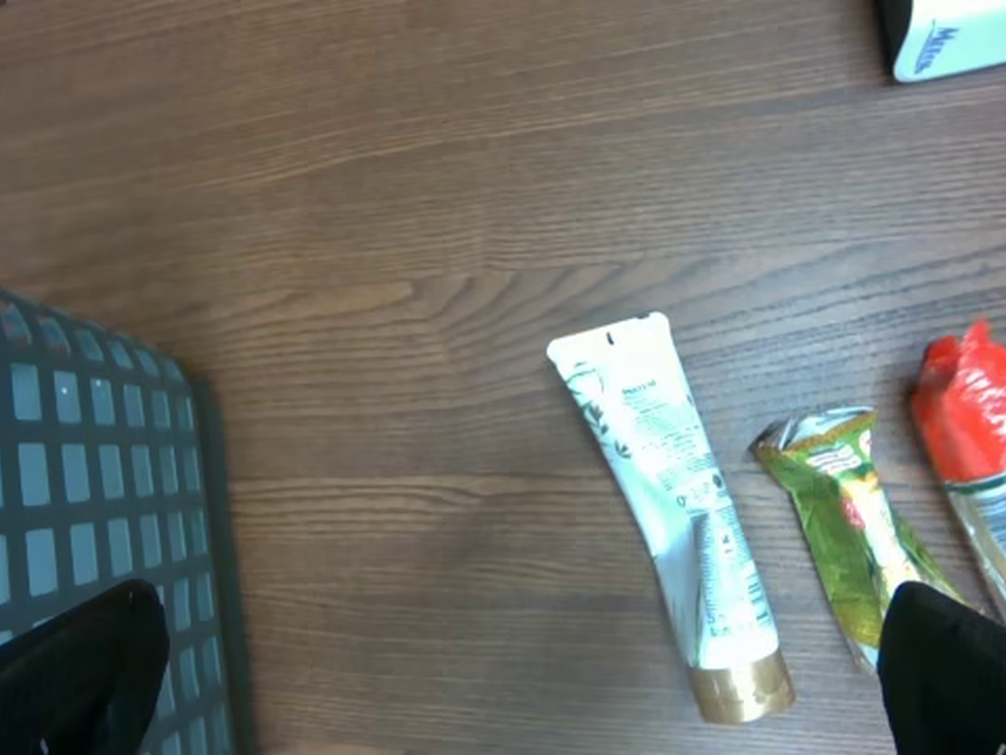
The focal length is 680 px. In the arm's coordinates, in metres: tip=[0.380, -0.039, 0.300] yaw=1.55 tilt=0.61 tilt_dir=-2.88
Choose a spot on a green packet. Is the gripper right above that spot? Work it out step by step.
Green packet: at (814, 449)
Where the gripper would land: (612, 504)
Gap right in the image ≈ 0.099 m
Gap up in the image ≈ 0.030 m
Image right, in the arm's axes = (cos(yaw), sin(yaw)) = (cos(1.55), sin(1.55)) = (0.021, 1.000)
Image up, in the arm's axes = (-sin(yaw), cos(yaw)) = (-1.000, 0.021)
Move = gap right · image right + gap up · image up = 0.099 · (0.021, 1.000) + 0.030 · (-1.000, 0.021) = (-0.028, 0.100) m
New position = tip + move = (0.380, -0.039) + (-0.028, 0.100) = (0.352, 0.061) m
Distance to move = √((-0.028)² + 0.100²) = 0.104 m
Lined up (within 0.02 m)? 0.104 ≥ 0.02, so no
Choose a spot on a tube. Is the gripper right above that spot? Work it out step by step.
Tube: at (619, 365)
Where the gripper would land: (612, 504)
Gap right in the image ≈ 0.006 m
Gap up in the image ≈ 0.076 m
Image right, in the arm's axes = (cos(yaw), sin(yaw)) = (cos(1.55), sin(1.55)) = (0.021, 1.000)
Image up, in the arm's axes = (-sin(yaw), cos(yaw)) = (-1.000, 0.021)
Move = gap right · image right + gap up · image up = 0.006 · (0.021, 1.000) + 0.076 · (-1.000, 0.021) = (-0.076, 0.008) m
New position = tip + move = (0.380, -0.039) + (-0.076, 0.008) = (0.304, -0.031) m
Distance to move = √((-0.076)² + 0.008²) = 0.076 m
Lined up (within 0.02 m)? 0.076 ≥ 0.02, so no
